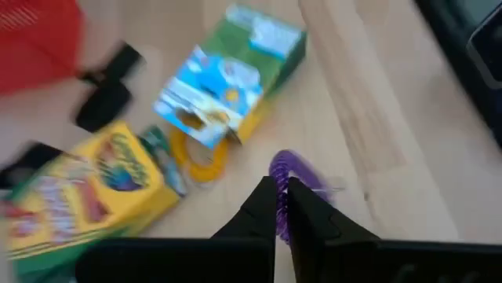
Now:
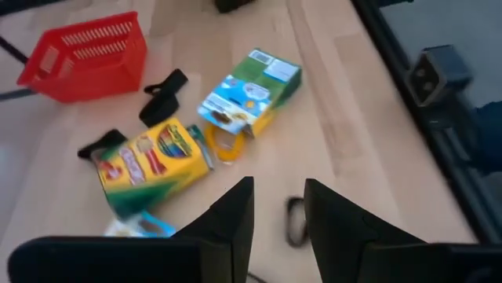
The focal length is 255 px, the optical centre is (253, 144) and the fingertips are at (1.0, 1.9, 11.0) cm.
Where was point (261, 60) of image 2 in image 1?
[244, 24]
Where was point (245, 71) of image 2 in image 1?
[221, 41]
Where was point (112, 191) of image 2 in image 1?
[23, 255]
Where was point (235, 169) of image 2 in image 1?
[217, 191]
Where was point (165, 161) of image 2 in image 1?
[108, 197]
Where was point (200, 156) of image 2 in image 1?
[161, 183]
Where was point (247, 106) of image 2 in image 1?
[228, 99]
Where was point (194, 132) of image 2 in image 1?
[155, 138]
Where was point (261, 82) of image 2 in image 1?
[246, 58]
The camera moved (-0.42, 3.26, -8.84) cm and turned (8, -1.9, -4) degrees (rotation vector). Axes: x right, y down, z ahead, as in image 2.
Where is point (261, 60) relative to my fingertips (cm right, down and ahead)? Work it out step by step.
In image 1: (244, 24)
Lens distortion: small
Corrected for the turn = (244, 24) rotated by (-8, 1.9, 4) degrees = (259, 65)
Parallax in y = 65 - 60 = 5 px, too small to triangulate
Depth by eye: about 30.6 cm
Right of the camera = (x - centre x) * depth / focal length = (261 - 253) * 30.6 / 255 = 1.0 cm
Down from the camera = (y - centre y) * depth / focal length = (60 - 144) * 30.6 / 255 = -10.1 cm
From the fingertips = (right, down, depth) - fingertips = (1.0, -10.1, 30.6) - (1.0, 1.9, 11.0) = (0.0, -12.0, 19.6) cm
Would closing now pinch that exact spot? no
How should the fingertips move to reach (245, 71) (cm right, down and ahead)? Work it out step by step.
In image 1: (221, 41)
Lens distortion: small
Corrected for the turn = (221, 41) rotated by (-8, 1.9, 4) degrees = (237, 79)
Parallax in x = 237 - 245 = -8 px, too small to triangulate
Depth by eye: about 30.2 cm
Right of the camera = (x - centre x) * depth / focal length = (245 - 253) * 30.2 / 255 = -0.9 cm
Down from the camera = (y - centre y) * depth / focal length = (71 - 144) * 30.2 / 255 = -8.6 cm
From the fingertips = (right, down, depth) - fingertips = (-0.9, -8.6, 30.2) - (1.0, 1.9, 11.0) = (-1.9, -10.5, 19.2) cm
Would closing now pinch that exact spot? no
